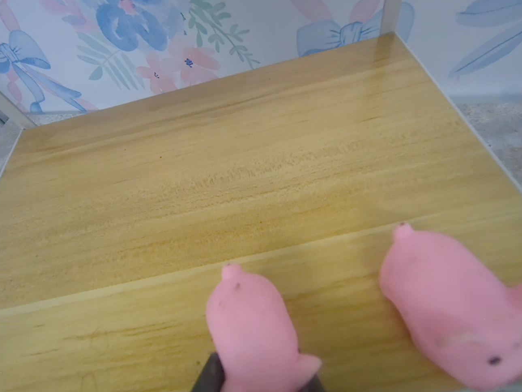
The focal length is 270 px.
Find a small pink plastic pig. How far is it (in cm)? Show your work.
Pixel: (466, 317)
Edges: (433, 361), (479, 261)
Size in pixels = √((479 − 433)² + (361 − 261)²) = 110 px
True size ≈ 3.2 cm
Distance from the camera = focal length × true size / size in pixels = 270 × 3.2 / 110 = 7.9 cm
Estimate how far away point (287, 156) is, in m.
0.152
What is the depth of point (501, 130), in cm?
33.1
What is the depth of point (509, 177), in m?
0.122
